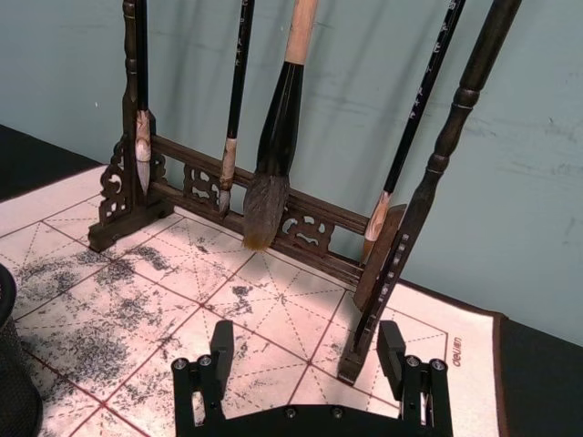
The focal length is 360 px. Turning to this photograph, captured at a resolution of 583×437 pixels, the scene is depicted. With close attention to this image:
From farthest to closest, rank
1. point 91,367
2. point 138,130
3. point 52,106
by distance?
point 52,106 > point 138,130 > point 91,367

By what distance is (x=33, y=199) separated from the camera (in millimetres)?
379

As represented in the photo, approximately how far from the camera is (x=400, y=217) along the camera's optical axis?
0.795ft

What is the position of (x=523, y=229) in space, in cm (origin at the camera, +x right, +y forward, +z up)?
(21.8, 33.1, -1.1)

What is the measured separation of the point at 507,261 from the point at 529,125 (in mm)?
132

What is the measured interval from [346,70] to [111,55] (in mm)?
278

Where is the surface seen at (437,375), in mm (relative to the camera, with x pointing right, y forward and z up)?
(54, 130, -57)

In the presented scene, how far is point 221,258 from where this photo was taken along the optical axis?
35.6 centimetres

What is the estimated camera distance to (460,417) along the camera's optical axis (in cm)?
25.4

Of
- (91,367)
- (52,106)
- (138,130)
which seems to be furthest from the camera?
(52,106)

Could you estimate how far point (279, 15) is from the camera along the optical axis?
0.33m

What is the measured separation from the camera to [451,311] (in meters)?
0.35

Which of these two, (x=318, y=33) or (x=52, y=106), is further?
(x=52, y=106)

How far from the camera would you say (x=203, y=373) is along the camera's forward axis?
13.2 cm

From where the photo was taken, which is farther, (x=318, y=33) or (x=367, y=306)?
(x=318, y=33)

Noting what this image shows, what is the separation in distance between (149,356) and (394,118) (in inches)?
11.20

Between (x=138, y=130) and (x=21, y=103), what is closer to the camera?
(x=138, y=130)

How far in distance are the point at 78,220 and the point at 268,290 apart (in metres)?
0.21

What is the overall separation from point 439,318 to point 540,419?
103 millimetres

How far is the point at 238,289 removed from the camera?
0.32 meters

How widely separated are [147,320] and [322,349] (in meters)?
0.14

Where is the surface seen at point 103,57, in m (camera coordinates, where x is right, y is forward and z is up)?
(-0.219, 0.419, 0.190)

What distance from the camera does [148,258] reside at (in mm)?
337
